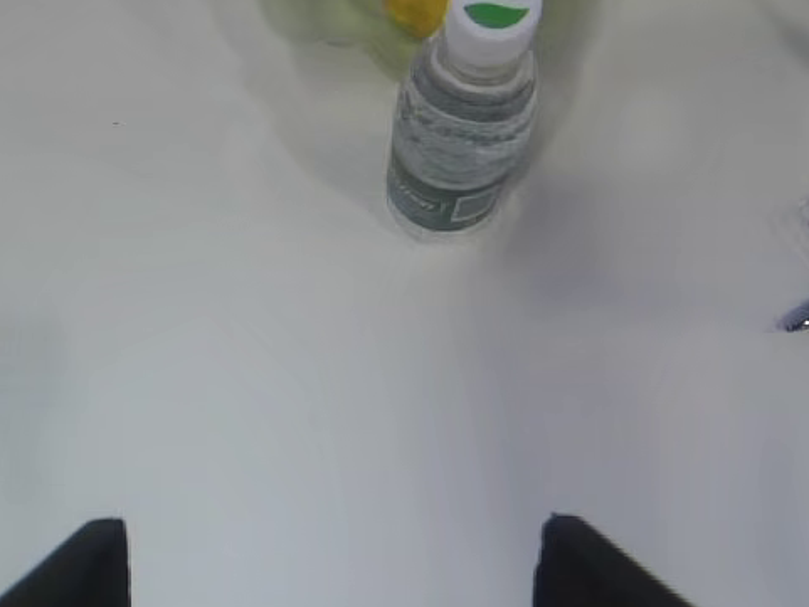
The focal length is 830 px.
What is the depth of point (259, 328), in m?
0.450
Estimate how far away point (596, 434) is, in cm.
43.1
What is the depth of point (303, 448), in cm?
43.6
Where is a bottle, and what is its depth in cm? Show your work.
Pixel: (466, 101)
Edge pixels: (397, 100), (533, 116)
Size in pixels = sqrt((533 - 397)**2 + (116 - 100)**2) = 137 px
Real size ~ 5.6 cm
Distance from the camera = focal length * real size / size in pixels = 830 * 5.6 / 137 = 33.9 cm
